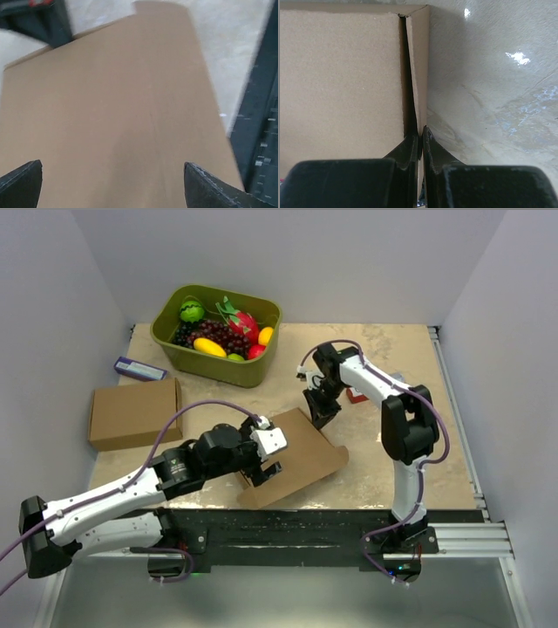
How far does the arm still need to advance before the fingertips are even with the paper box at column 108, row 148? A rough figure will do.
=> Around 72mm forward.
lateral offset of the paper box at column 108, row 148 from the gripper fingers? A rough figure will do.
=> 8mm to the left or so.
